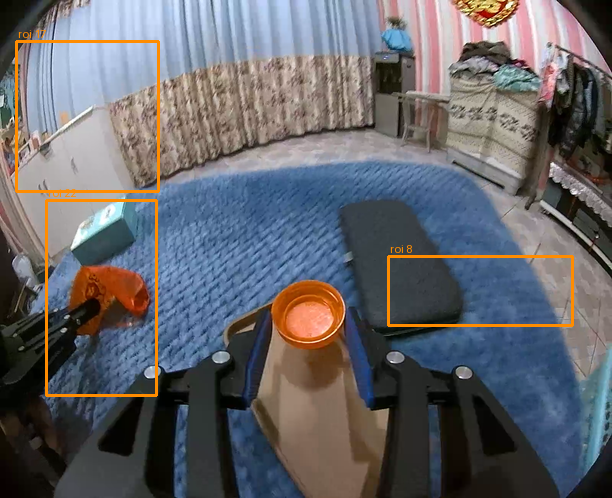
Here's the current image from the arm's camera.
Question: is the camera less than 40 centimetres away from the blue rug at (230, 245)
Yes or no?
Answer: yes

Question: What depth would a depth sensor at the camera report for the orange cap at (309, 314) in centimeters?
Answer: Judging by eye, the orange cap at (309, 314) is 12 centimetres from the camera.

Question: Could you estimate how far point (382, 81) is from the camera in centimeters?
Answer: The z-distance from the camera to point (382, 81) is 205 centimetres.

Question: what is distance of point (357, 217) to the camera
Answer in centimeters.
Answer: Measured from the camera, point (357, 217) is 23 centimetres away.

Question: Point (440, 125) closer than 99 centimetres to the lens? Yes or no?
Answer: no

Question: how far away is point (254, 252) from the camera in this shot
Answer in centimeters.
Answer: Point (254, 252) is at a depth of 23 centimetres.

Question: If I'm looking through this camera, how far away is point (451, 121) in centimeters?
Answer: The camera sees point (451, 121) at a depth of 148 centimetres.

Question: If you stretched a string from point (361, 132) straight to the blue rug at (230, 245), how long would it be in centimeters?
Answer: A string stretched from point (361, 132) to the blue rug at (230, 245) would measure 272 centimetres.

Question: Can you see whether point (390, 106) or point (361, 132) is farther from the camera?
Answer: In this photo, of point (390, 106) and point (361, 132), the more distant one is point (361, 132).

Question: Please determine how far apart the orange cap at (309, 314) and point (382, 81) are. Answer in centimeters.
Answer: A straight line from the orange cap at (309, 314) to point (382, 81) would be 287 centimetres long.

